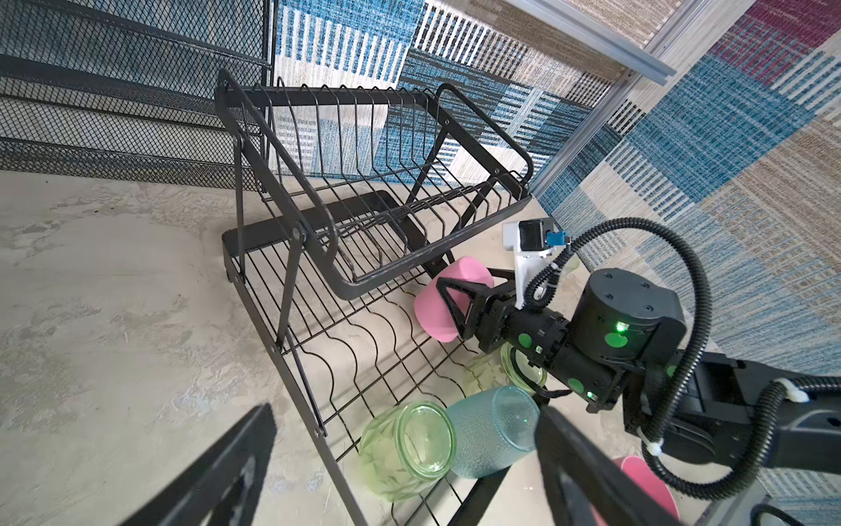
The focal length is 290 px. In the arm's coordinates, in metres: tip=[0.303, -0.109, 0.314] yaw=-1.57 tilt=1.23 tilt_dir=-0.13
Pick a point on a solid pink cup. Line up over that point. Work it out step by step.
Solid pink cup: pixel (433, 316)
Where the gripper would land: (298, 505)
Offset right in the picture ≈ 0.132 m
Offset up in the picture ≈ 0.191 m
Picture right, in the arm's axes = (cos(yaw), sin(yaw)) = (cos(-1.57), sin(-1.57)) = (0.001, -1.000)
Picture up, in the arm's axes = (-sin(yaw), cos(yaw)) = (1.000, 0.001)
Move = offset right · picture right + offset up · picture up = 0.132 · (0.001, -1.000) + 0.191 · (1.000, 0.001) = (0.191, -0.132) m
Target = tip + move = (0.303, -0.109) + (0.191, -0.132) = (0.494, -0.241) m
Distance to move = √(0.191² + (-0.132)²) = 0.232 m
Lined up before moving (within 0.02 m)? 0.232 ≥ 0.02, so no
